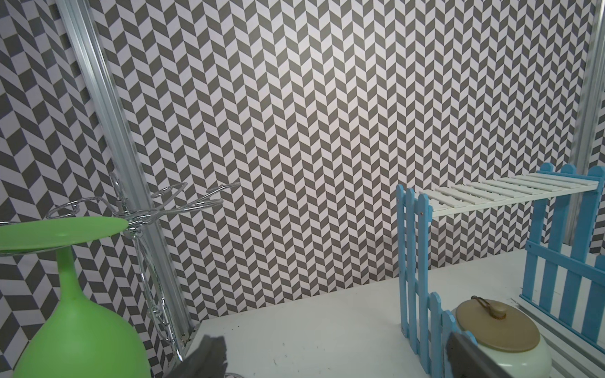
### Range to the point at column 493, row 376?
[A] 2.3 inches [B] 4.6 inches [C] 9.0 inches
A

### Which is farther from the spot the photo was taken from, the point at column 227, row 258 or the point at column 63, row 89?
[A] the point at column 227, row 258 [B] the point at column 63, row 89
A

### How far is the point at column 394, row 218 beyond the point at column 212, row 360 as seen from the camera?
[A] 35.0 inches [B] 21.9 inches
B

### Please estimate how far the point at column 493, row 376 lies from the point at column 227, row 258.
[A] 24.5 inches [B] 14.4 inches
A

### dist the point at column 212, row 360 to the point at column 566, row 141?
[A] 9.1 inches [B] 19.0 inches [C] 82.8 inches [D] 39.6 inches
D

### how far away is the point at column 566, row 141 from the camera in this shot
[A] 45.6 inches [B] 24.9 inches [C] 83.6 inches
B

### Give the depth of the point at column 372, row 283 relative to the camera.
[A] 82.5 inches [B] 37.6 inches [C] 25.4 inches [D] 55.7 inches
C

